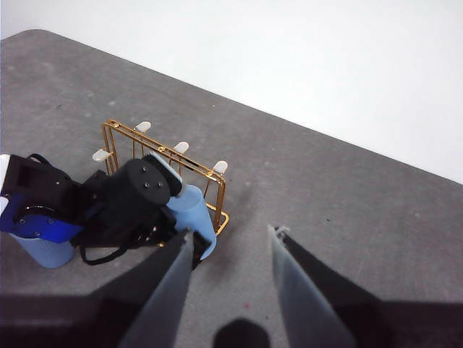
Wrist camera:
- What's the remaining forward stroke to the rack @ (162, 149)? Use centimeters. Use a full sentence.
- The forward distance from the fingertips along the tool axis to the rack @ (162, 149) is 36.5 centimetres.
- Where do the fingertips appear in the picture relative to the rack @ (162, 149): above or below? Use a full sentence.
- The fingertips appear below the rack @ (162, 149) in the picture.
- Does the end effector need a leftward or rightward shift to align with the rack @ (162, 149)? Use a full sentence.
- To grasp the rack @ (162, 149), the jaws have to slide left.
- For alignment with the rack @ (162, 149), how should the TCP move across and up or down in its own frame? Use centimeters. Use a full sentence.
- The in-plane displacement from the gripper axis to the rack @ (162, 149) amounts to 11.4 centimetres to the left and 7.6 centimetres down.
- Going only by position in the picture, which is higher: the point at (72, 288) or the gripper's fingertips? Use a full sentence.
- In the picture, the gripper's fingertips appear higher than the point at (72, 288).
